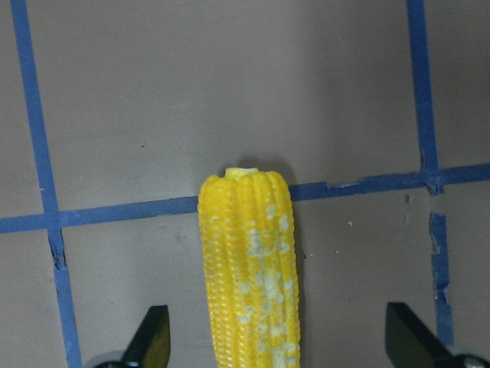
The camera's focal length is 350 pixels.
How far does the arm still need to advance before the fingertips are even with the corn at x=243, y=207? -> 0.8in
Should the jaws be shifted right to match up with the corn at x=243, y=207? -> No
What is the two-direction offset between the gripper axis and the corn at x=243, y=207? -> Left 0.6in / up 1.8in
